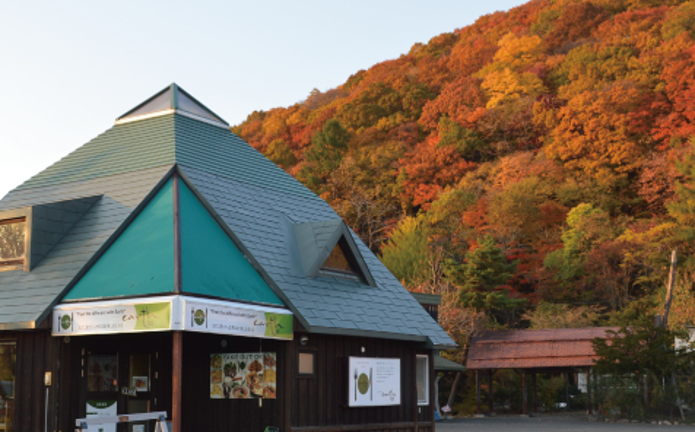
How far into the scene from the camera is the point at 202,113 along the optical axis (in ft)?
70.9

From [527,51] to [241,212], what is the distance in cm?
5644

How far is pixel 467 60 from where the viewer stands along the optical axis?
74427 mm

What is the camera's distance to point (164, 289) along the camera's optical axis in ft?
49.3

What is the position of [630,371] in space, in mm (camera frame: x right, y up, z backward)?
(10780, -5925, -32781)

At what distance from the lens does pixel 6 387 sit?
16.9 meters

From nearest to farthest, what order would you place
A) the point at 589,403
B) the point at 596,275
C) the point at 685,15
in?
the point at 589,403 → the point at 596,275 → the point at 685,15

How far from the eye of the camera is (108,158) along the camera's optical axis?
2040cm

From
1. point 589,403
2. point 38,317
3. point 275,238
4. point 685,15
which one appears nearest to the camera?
point 38,317

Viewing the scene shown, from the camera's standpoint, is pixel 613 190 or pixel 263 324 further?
pixel 613 190

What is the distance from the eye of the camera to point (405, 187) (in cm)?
5929

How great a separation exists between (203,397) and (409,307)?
17.6 ft

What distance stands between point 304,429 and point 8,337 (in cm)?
602

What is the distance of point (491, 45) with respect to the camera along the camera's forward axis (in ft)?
250

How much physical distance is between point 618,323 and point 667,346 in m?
2.74

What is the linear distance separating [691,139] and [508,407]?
756 inches

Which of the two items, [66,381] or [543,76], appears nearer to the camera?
[66,381]

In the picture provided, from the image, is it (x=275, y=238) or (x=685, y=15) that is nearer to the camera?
(x=275, y=238)

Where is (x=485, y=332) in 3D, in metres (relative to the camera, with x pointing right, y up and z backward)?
(6.14, -5.15, -38.29)

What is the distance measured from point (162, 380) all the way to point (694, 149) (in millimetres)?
36306

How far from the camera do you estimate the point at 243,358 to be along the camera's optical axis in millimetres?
17754

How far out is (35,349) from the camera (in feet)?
54.5

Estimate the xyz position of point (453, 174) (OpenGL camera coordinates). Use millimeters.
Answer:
(7253, 2856, -58710)
